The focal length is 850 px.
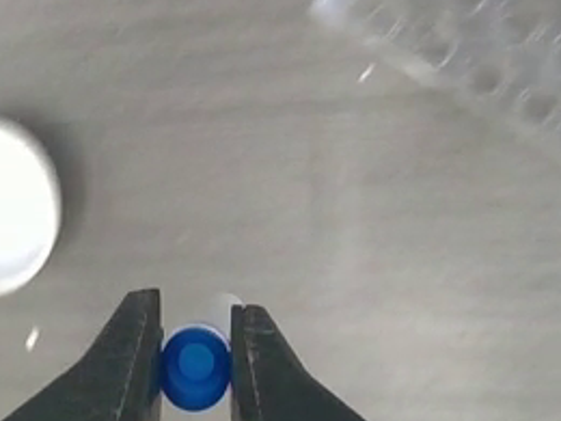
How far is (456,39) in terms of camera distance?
286 mm

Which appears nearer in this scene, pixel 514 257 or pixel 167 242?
pixel 514 257

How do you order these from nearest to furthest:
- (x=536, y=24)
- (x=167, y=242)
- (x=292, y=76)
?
(x=536, y=24) → (x=292, y=76) → (x=167, y=242)

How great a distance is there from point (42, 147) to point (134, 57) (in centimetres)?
5.3

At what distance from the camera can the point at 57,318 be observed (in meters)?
0.34

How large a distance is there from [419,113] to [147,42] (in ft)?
0.34

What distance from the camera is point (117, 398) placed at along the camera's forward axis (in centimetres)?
9.6

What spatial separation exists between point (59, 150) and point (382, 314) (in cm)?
13.9

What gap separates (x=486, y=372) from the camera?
0.30 metres

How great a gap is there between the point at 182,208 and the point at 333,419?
0.761ft

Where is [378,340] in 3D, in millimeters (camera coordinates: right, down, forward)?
(35, 47, 308)

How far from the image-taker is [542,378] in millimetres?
296

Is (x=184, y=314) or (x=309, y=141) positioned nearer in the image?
(x=309, y=141)

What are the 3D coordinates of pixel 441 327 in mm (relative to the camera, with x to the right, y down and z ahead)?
(56, 41, 302)

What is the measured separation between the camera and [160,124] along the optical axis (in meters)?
0.32

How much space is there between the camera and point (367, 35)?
29.3 centimetres

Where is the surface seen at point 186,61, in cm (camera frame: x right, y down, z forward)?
(-3.5, -5.5, 31.0)

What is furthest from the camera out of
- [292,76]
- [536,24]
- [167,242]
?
[167,242]

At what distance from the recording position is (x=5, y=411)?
0.35m

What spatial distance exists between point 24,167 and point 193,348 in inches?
7.92

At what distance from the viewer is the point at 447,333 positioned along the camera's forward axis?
0.30m
